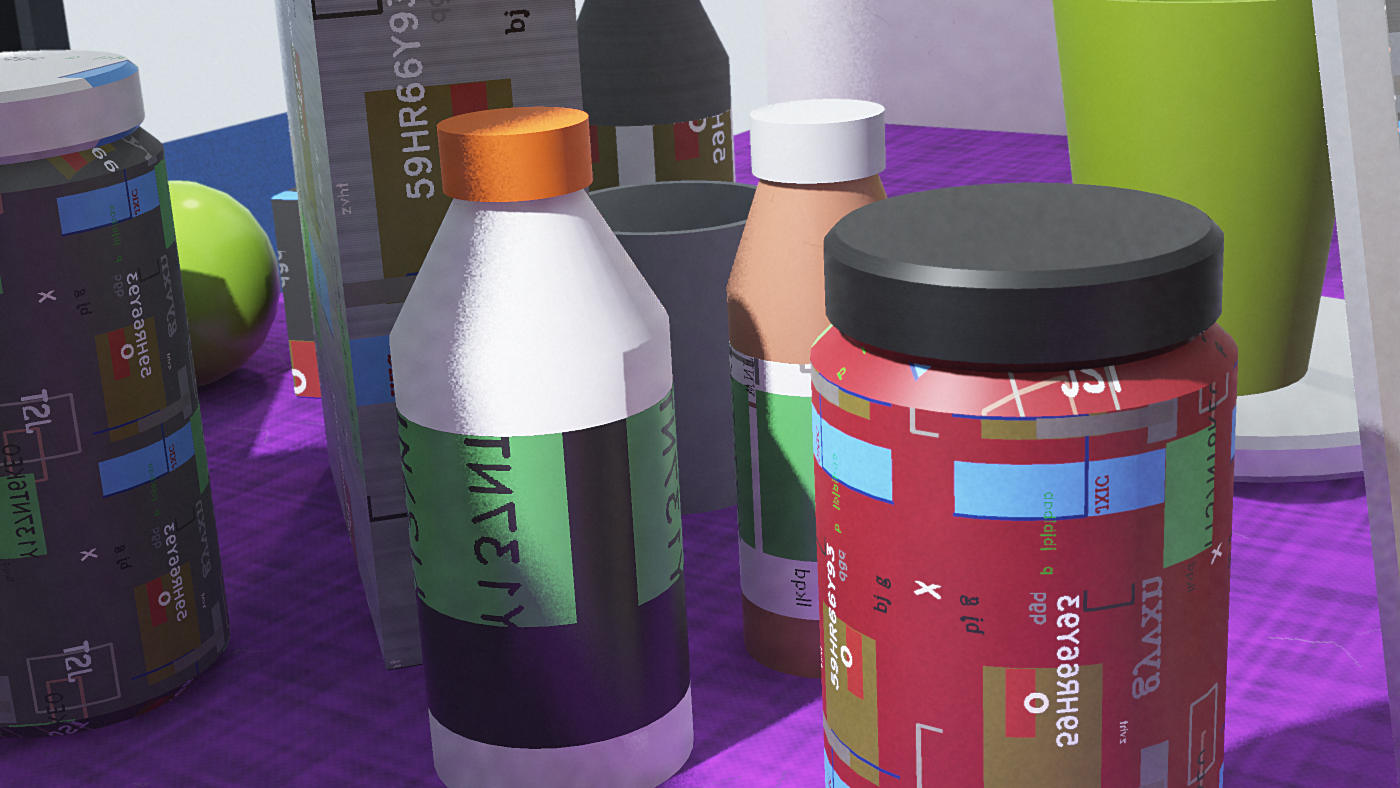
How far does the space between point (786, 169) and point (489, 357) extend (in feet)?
0.292

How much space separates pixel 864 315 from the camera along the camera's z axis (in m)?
0.289

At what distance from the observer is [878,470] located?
0.955 feet

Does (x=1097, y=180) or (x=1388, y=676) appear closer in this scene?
(x=1388, y=676)

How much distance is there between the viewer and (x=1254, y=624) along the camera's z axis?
47.2 centimetres

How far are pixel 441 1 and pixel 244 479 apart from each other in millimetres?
225

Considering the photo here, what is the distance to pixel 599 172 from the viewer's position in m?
0.624

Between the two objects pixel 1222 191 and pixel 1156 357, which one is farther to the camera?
pixel 1222 191

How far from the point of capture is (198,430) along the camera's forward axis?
46.2cm

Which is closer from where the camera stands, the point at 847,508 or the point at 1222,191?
the point at 847,508

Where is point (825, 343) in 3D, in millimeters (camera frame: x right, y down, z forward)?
(20, -8, 307)

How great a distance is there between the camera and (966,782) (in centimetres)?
29.8

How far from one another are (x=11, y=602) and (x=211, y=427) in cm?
22.5

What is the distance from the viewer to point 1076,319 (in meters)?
0.275

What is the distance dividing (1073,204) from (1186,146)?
175 mm

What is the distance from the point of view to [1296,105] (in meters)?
0.470

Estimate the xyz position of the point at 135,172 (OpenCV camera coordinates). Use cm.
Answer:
(-12.3, -4.8, 42.8)
